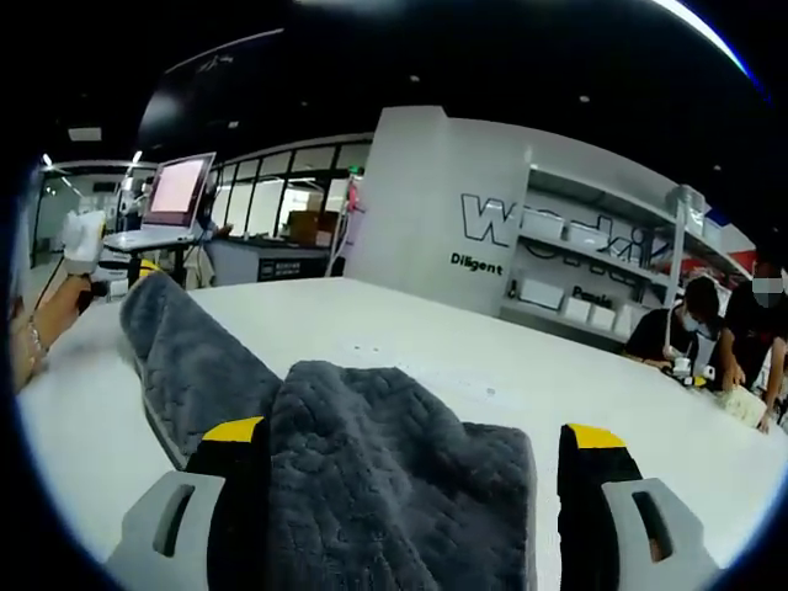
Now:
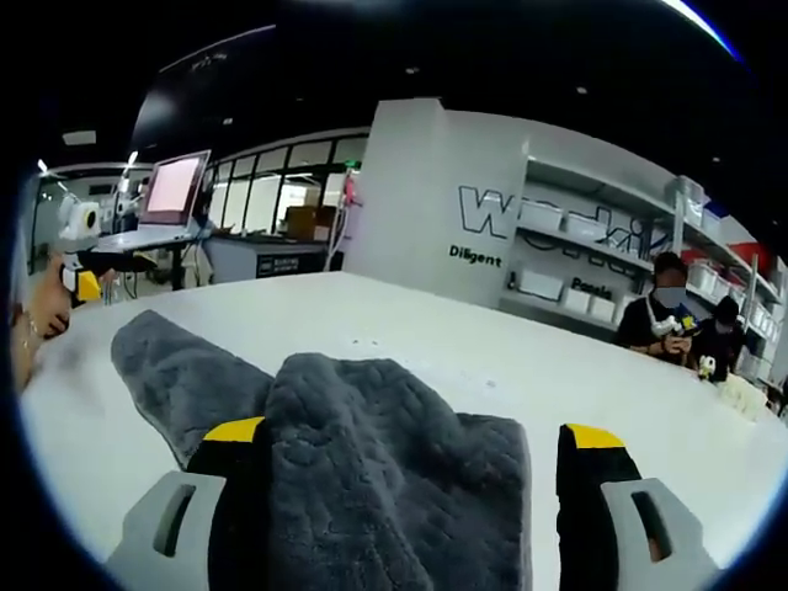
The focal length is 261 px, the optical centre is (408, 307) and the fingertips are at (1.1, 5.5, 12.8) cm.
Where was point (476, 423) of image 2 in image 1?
[481, 433]
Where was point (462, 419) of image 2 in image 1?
[467, 428]
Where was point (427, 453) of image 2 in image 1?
[434, 461]
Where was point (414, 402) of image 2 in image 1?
[421, 410]
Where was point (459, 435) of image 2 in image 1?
[465, 443]
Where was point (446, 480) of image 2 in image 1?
[451, 487]
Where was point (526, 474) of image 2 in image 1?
[531, 482]
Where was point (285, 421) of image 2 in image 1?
[292, 429]
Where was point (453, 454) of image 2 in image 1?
[460, 463]
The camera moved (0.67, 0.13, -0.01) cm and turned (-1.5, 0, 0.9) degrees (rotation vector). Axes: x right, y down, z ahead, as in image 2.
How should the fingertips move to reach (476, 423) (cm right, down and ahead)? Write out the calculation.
Match in image 1: (481, 433)
Lens distortion: too large to triangulate
Depth by eye ≈ 22.2 cm
Right of the camera ≈ 6.4 cm
Down from the camera ≈ 10.9 cm
From the fingertips = (right, down, depth) - fingertips = (6.4, 10.9, 22.2) - (1.1, 5.5, 12.8) = (5.3, 5.4, 9.4) cm
Would closing now pinch that exact spot? no
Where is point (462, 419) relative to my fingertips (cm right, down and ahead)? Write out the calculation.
Match in image 1: (467, 428)
Lens distortion: small
Corrected for the turn = (467, 428) rotated by (1.5, 0, -0.9) degrees = (468, 419)
Disparity in x = 468 - 462 = 6 px, too small to triangulate
Depth by eye ≈ 24.0 cm
Right of the camera ≈ 5.3 cm
Down from the camera ≈ 11.1 cm
From the fingertips = (right, down, depth) - fingertips = (5.3, 11.1, 24.0) - (1.1, 5.5, 12.8) = (4.2, 5.6, 11.2) cm
Would closing now pinch that exact spot? no
